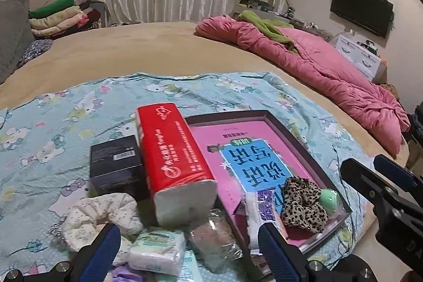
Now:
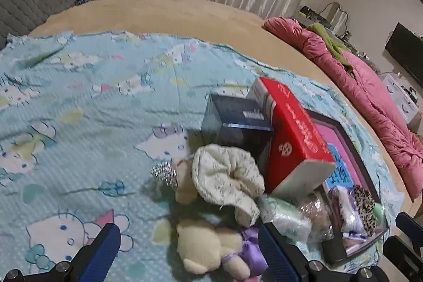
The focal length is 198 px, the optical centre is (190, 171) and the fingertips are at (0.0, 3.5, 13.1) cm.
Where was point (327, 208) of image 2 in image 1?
[228, 224]
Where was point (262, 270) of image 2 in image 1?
out of view
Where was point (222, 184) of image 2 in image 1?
[83, 234]
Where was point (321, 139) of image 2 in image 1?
[192, 157]
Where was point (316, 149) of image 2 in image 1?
[178, 173]
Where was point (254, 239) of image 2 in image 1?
[126, 275]
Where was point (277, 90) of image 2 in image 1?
[153, 116]
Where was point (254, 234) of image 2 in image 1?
[124, 271]
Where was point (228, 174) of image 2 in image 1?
[93, 222]
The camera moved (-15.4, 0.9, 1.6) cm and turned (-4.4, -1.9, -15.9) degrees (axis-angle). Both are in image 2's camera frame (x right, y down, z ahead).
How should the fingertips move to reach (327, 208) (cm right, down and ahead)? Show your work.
Same point in image 1: (228, 224)
Lens distortion: too large to triangulate
Depth by eye: about 22.3 cm
Right of the camera: about 18.9 cm
Down from the camera: about 5.1 cm
Offset = (right, down, depth) - fingertips = (18.9, 5.1, 22.3) - (0.0, 3.5, 13.1) = (18.9, 1.6, 9.2) cm
Between the fingers? no
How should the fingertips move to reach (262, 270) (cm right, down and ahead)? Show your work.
Same point in image 1: out of view, so can't triangulate
Depth by eye: about 16.7 cm
Right of the camera: about 7.0 cm
Down from the camera: about 9.7 cm
Offset = (right, down, depth) - fingertips = (7.0, 9.7, 16.7) - (0.0, 3.5, 13.1) = (7.0, 6.2, 3.6) cm
Between the fingers? no
